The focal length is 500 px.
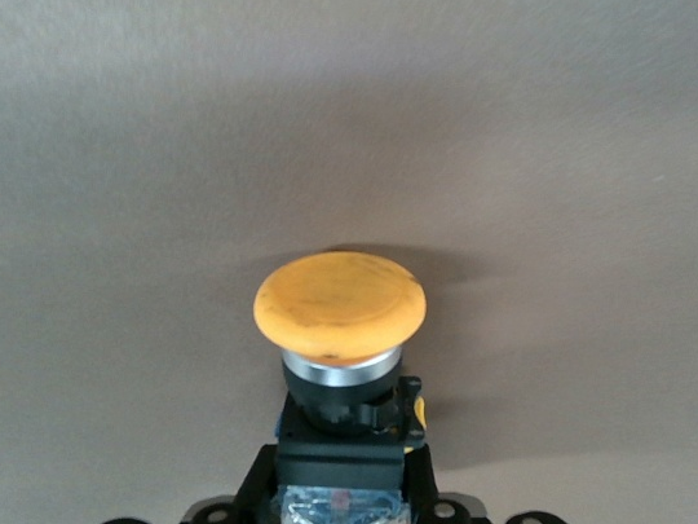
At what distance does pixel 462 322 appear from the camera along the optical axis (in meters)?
0.14

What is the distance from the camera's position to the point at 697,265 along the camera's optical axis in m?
0.13

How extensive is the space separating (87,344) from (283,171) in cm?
8.4

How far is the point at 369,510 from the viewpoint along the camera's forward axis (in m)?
0.13

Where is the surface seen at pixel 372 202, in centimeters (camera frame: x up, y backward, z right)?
(1.5, -12.8, 0.6)

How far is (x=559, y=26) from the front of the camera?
0.354 feet

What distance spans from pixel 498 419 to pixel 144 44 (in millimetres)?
141

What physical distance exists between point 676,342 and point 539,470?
0.06 metres

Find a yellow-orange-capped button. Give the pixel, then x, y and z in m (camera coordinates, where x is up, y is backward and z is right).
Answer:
[340,305], at (-0.010, -0.114, -0.002)

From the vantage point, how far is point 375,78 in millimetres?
116

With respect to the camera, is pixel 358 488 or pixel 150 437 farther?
pixel 150 437

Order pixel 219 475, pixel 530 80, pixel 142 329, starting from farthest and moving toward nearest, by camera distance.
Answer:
pixel 219 475, pixel 142 329, pixel 530 80

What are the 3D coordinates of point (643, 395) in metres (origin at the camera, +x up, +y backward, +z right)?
(-0.041, -0.146, 0.090)

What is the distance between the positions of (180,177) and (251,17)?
4.2cm

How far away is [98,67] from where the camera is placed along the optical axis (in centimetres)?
12.0

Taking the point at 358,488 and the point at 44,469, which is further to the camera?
the point at 44,469

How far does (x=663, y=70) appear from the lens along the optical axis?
109 mm

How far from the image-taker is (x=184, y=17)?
4.50 inches
